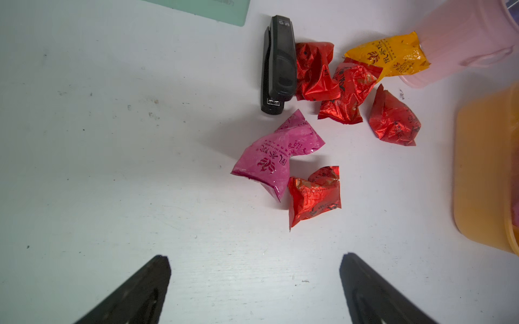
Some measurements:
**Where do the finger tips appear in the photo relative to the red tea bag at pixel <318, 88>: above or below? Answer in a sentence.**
The finger tips appear below the red tea bag at pixel <318, 88> in the photo.

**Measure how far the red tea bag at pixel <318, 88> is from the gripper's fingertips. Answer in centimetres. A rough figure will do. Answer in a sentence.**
The red tea bag at pixel <318, 88> is 19 cm away.

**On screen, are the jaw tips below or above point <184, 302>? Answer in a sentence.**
In the photo, the jaw tips are above point <184, 302>.

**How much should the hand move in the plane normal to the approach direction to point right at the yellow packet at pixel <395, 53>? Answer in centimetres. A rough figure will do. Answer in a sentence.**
To center the yellow packet at pixel <395, 53> on the tool axis, the gripper moves 18 cm right and 10 cm up.

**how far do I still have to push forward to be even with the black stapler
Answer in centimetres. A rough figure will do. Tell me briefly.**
Roughly 16 cm ahead of the tips.

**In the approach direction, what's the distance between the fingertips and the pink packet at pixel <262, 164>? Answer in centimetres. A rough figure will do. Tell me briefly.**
Estimated 8 cm.

